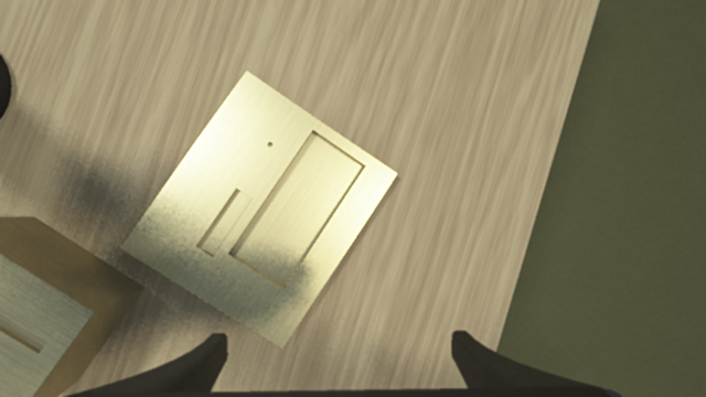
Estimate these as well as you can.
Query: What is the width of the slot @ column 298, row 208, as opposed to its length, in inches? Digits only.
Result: 2.1
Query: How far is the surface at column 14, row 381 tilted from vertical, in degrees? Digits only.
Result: 90
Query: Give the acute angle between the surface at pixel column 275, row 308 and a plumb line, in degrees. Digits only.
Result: 90
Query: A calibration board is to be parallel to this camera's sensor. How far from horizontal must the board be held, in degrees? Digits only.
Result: 7
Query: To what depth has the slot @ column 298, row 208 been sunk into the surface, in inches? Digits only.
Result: 0.4
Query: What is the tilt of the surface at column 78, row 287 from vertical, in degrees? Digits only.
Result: 0
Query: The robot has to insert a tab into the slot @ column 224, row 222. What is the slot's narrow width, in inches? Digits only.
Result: 0.6
